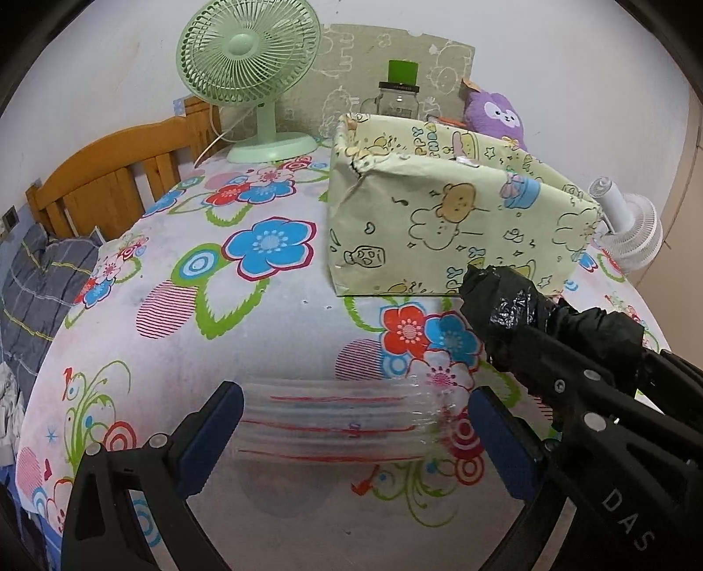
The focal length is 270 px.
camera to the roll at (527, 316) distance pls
Looks like 10.5 centimetres.
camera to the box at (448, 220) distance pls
Looks like 13.4 centimetres.
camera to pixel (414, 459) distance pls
Looks like 11.5 centimetres.
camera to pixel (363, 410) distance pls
Looks like 13.3 centimetres.
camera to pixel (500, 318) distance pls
Looks like 11.1 centimetres.
